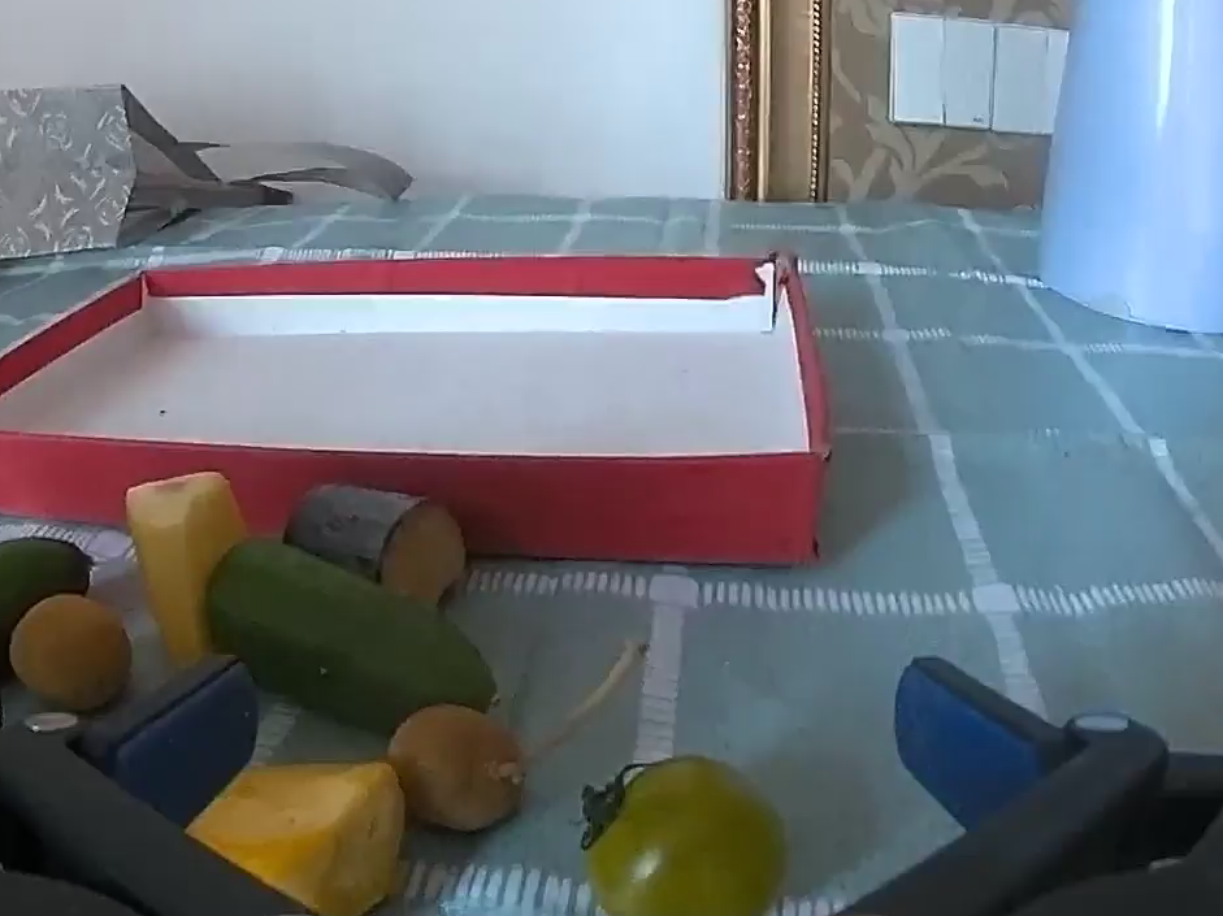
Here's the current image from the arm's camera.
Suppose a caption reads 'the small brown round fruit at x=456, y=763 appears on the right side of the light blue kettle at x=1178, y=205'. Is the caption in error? Yes.
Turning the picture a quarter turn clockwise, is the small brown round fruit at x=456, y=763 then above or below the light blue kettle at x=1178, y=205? Above.
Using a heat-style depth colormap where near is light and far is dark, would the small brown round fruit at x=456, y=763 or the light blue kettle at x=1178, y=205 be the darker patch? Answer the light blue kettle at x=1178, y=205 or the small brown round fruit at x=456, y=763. The light blue kettle.
